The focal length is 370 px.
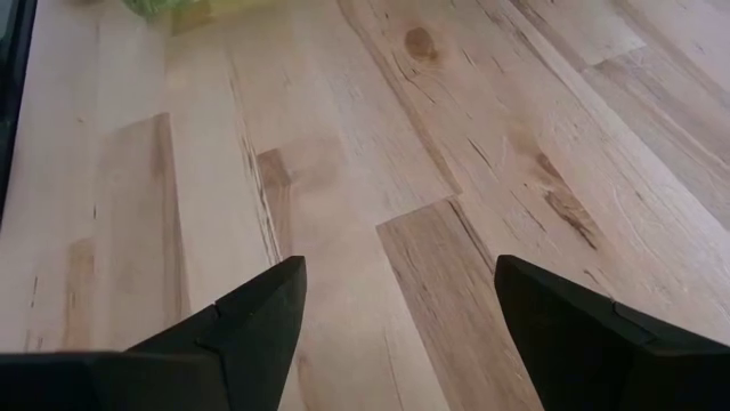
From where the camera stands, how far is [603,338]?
6.4cm

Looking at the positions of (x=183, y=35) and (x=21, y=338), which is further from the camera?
(x=183, y=35)

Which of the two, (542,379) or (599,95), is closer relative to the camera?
(542,379)

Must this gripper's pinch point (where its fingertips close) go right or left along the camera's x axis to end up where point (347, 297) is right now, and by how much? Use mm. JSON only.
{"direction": "left", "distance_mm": 21}

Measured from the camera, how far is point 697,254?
0.482ft

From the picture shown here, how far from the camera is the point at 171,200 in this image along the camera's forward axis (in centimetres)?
19.0

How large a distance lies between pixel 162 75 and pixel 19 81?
0.349 feet

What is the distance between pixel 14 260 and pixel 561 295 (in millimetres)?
244

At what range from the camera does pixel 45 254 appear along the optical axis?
0.600 ft

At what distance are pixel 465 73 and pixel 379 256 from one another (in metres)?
0.117

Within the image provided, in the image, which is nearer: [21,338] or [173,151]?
[21,338]

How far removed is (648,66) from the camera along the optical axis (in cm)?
19.4

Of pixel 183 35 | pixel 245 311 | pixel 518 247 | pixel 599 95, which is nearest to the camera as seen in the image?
pixel 245 311

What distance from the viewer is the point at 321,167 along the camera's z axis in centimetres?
18.9

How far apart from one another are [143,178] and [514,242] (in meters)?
0.192

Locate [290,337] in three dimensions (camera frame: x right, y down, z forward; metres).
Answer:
(-0.020, 0.032, 0.091)

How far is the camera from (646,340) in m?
0.059

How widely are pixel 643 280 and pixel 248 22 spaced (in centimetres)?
27.1

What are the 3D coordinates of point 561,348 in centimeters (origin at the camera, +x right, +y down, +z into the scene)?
(3.9, 2.9, 7.6)

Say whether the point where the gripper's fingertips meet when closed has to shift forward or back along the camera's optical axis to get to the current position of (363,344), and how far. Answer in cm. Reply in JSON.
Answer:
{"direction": "forward", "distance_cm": 3.7}

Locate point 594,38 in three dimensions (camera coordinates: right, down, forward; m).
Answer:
(0.127, -0.096, 0.208)

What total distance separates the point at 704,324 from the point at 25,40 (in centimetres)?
43.7

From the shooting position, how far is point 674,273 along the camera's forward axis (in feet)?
0.475

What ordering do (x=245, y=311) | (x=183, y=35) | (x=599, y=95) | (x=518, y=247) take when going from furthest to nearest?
(x=183, y=35) > (x=599, y=95) > (x=518, y=247) > (x=245, y=311)

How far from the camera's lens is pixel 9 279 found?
7.02 inches

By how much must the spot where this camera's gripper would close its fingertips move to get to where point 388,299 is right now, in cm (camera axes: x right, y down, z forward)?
(-0.4, 2.0, 4.4)

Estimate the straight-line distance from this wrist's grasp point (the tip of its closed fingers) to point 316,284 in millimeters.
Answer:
63
